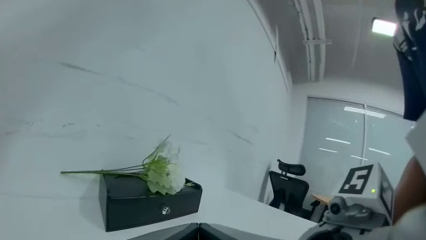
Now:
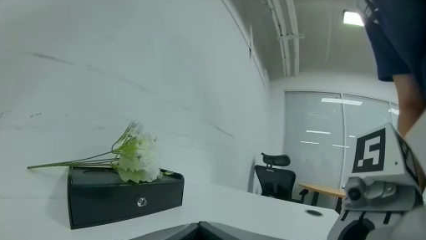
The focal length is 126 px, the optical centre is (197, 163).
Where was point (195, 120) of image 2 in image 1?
[216, 128]
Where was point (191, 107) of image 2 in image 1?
[213, 116]
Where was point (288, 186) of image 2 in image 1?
[300, 196]
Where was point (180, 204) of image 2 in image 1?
[196, 211]
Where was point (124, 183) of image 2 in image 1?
[153, 194]
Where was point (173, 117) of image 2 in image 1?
[196, 126]
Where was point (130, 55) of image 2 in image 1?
[158, 66]
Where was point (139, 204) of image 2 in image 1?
[164, 212]
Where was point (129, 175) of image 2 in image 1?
[157, 187]
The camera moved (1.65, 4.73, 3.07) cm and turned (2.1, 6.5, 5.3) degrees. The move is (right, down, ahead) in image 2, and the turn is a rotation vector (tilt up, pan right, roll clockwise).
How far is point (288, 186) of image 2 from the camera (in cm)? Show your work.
In image 1: (300, 196)
Lens distortion: too large to triangulate
Estimated depth ≈ 122.1 cm
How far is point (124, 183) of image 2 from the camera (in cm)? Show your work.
In image 1: (153, 194)
Lens distortion: too large to triangulate
Estimated depth ≈ 20.1 cm
